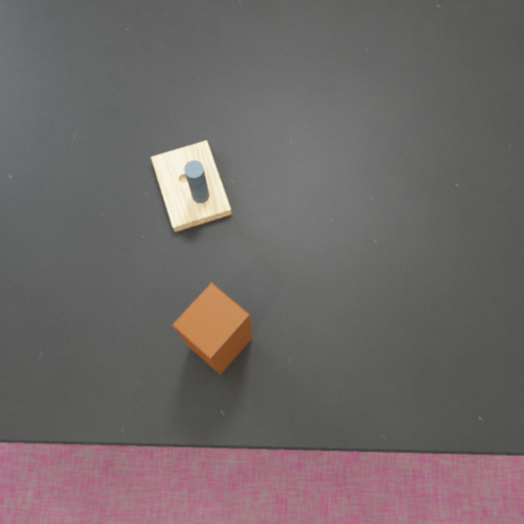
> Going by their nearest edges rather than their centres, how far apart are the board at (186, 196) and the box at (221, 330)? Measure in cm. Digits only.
7.4
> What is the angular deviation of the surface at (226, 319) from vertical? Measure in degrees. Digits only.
90
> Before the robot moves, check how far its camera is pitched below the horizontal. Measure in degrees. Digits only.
72
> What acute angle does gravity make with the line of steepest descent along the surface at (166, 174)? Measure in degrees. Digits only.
90
